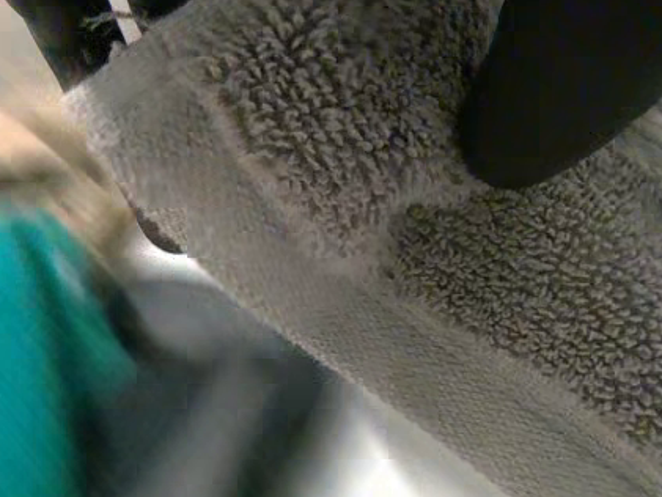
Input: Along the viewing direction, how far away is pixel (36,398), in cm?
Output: 22cm
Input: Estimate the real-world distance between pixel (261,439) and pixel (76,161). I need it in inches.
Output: 15in
